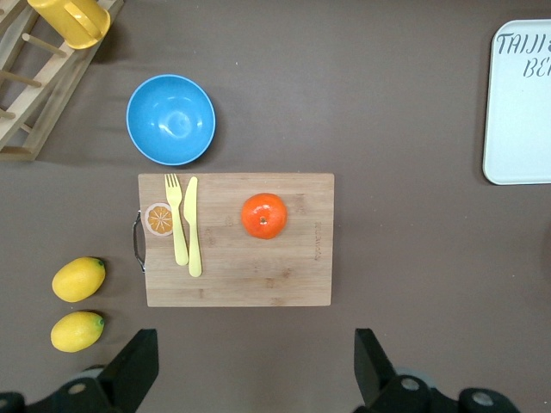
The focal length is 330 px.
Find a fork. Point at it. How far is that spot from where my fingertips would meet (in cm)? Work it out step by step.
Where the fingertips would meet: pixel (257, 336), depth ~ 16.4 cm
Fork: pixel (173, 189), depth ~ 55.4 cm
Forward = object depth - fingertip depth = 55.4 - 16.4 = 39.0 cm
Right of the fingertips ~ -16.4 cm
Down from the fingertips ~ -9.7 cm
Total distance = sqrt(forward**2 + right**2 + down**2) = sqrt(39.0**2 + (-16.4)**2 + (-9.7)**2) = 43.4 cm
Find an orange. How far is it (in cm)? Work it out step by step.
Position in the image: (264, 210)
Opposite edges: (241, 215), (287, 215)
Span in the image = 287 - 241 = 46 px
True span ~ 7.1 cm
Distance = focal length * true span / span in the image = 330 * 7.1 / 46 = 50.9 cm
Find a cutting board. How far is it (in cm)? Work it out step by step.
Position in the image: (284, 270)
Opposite edges: (145, 240), (331, 240)
Span in the image = 331 - 145 = 186 px
True span ~ 32.1 cm
Distance = focal length * true span / span in the image = 330 * 32.1 / 186 = 57.0 cm
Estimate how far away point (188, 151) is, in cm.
53.5
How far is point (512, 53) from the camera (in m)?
0.549
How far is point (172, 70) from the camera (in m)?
0.542
